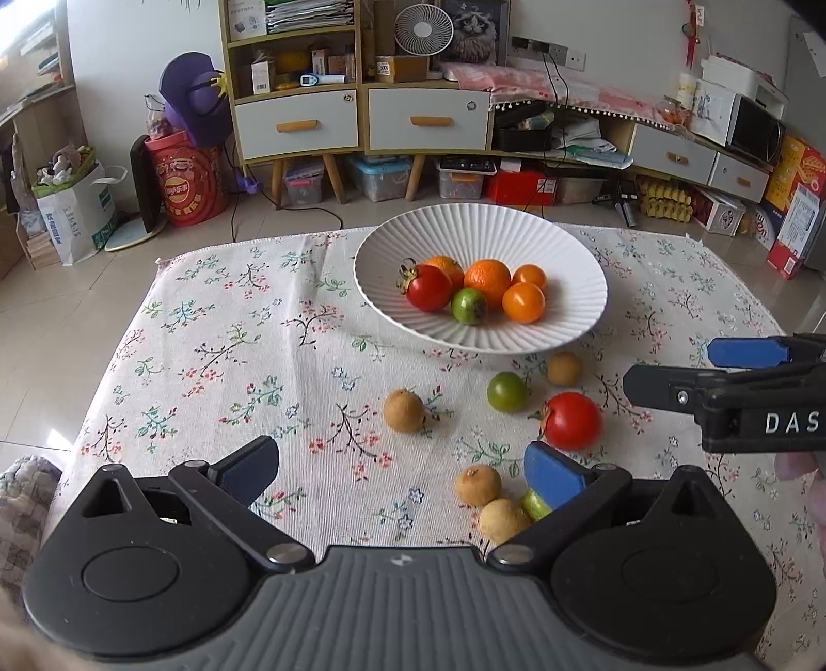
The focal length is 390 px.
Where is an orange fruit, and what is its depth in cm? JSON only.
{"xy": [523, 301], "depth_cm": 26.2}
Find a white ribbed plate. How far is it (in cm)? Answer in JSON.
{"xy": [465, 232], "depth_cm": 36.0}
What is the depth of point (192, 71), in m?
0.807
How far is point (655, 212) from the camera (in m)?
1.208
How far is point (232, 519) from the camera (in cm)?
6.8
